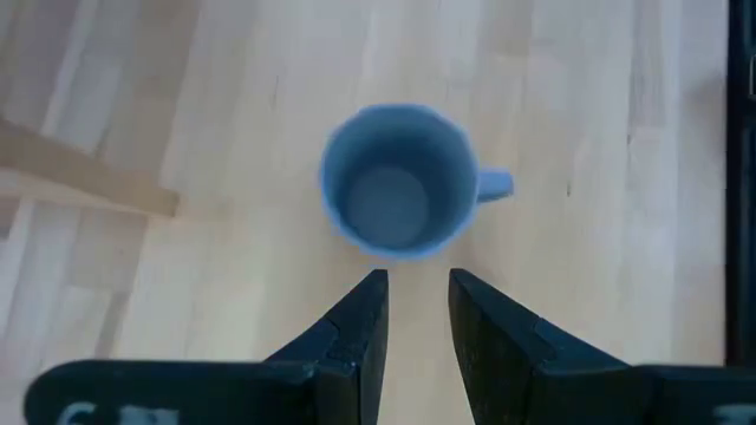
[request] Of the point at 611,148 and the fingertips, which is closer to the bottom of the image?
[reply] the fingertips
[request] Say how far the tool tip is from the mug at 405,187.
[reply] 20.4 cm
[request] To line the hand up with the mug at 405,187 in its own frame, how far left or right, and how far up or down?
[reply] 0.9 cm right, 2.8 cm down
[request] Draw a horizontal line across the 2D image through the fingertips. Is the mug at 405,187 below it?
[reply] nope
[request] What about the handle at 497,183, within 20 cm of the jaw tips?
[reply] yep
